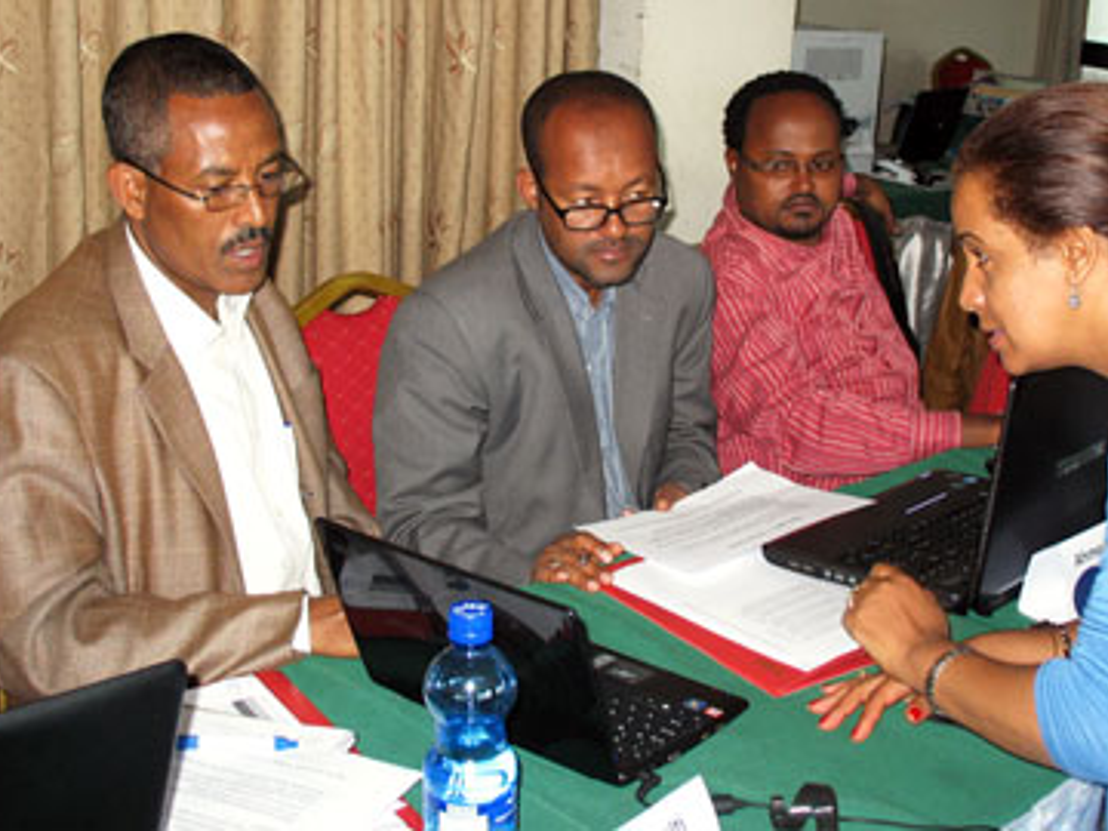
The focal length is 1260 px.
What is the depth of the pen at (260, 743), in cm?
127.9
